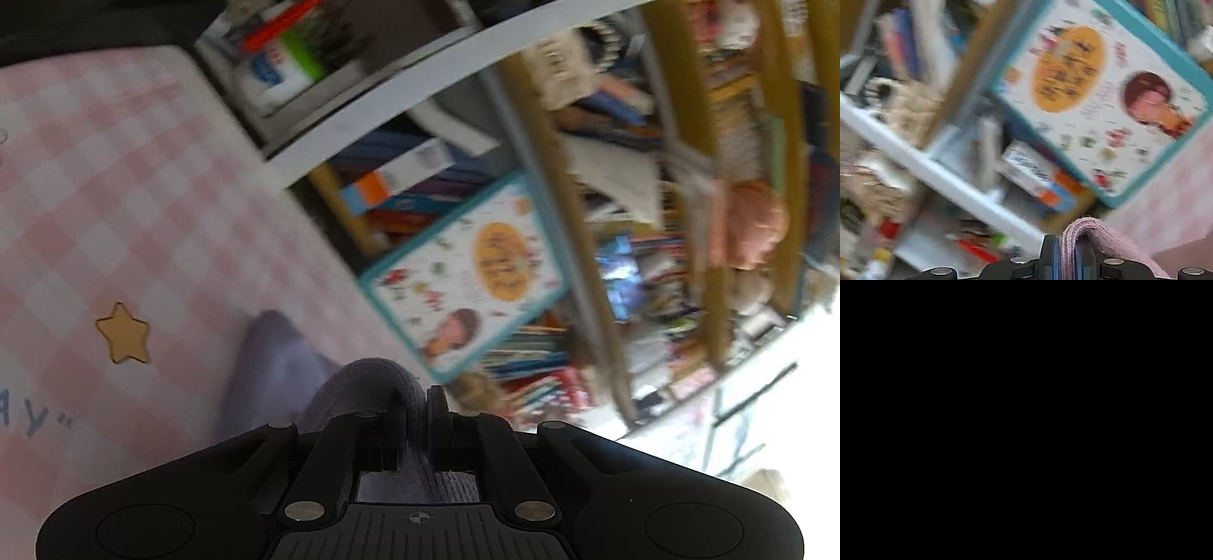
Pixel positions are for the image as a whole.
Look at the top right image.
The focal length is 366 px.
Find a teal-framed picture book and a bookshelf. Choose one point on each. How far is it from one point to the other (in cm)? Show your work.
Teal-framed picture book: at (1105, 96), depth ≈ 51.4 cm
Bookshelf: at (988, 38), depth ≈ 52.6 cm
Difference across the image ≈ 19.8 cm
Depth difference = 52.6 - 51.4 = 1.2 cm
Distance = sqrt(difference across the image^2 + depth difference^2) = sqrt(19.8^2 + 1.2^2) = 19.8 cm
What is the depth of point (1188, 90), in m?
0.462
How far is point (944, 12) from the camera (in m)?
0.565
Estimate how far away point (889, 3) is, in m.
0.598
